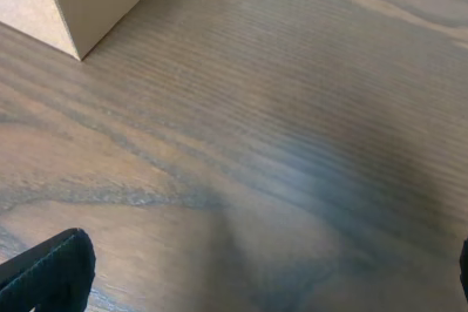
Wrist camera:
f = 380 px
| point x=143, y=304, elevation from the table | 0.0 cm |
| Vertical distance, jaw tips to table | 9.4 cm |
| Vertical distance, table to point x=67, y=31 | 2.4 cm |
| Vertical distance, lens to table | 19.2 cm |
